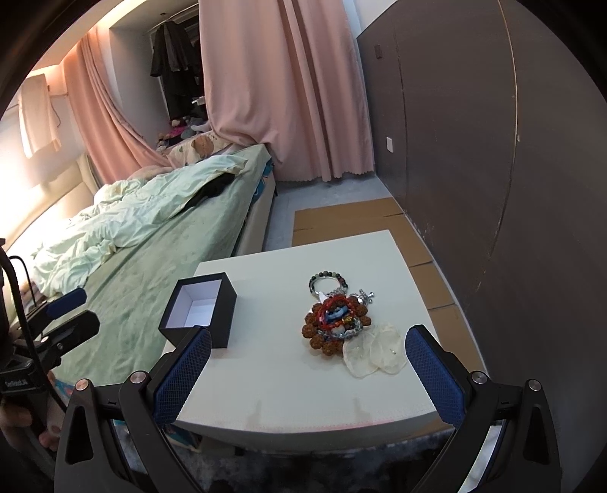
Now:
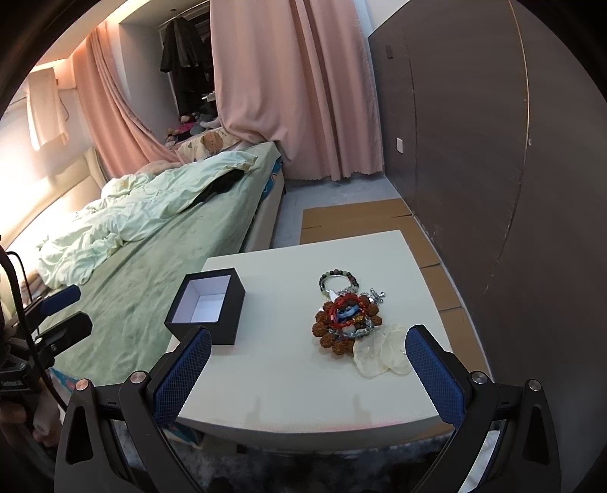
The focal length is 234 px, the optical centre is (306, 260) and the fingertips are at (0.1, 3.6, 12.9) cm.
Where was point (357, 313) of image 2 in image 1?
[346, 313]
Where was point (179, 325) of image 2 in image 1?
[173, 330]
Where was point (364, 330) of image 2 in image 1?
[353, 330]
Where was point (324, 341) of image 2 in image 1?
[314, 343]
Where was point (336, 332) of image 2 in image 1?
[326, 333]
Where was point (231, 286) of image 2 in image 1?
[222, 291]
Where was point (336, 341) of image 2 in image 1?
[325, 342]
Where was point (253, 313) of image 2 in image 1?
[245, 316]
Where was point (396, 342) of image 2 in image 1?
[386, 342]
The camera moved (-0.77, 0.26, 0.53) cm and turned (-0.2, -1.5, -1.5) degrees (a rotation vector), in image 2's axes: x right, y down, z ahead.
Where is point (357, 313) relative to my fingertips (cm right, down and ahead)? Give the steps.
Match in image 1: (346, 313)
Lens distortion: small
With the camera's turn undone = (346, 313) rotated by (0.2, 1.5, 1.5) degrees = (351, 314)
Disparity in x = 351 - 357 = -6 px, too small to triangulate
Depth ≈ 30.9 cm
Right of the camera ≈ 6.9 cm
Down from the camera ≈ 7.1 cm
Offset = (right, down, depth) - fingertips = (6.9, 7.1, 30.9) - (0.1, 3.6, 12.9) = (6.8, 3.5, 18.0) cm
Between the fingers? no
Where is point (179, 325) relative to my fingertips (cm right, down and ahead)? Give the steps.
Match in image 1: (173, 330)
Lens distortion: too large to triangulate
Depth ≈ 29.8 cm
Right of the camera ≈ -18.7 cm
Down from the camera ≈ 9.5 cm
Offset = (right, down, depth) - fingertips = (-18.7, 9.5, 29.8) - (0.1, 3.6, 12.9) = (-18.8, 5.9, 16.9) cm
Between the fingers? no
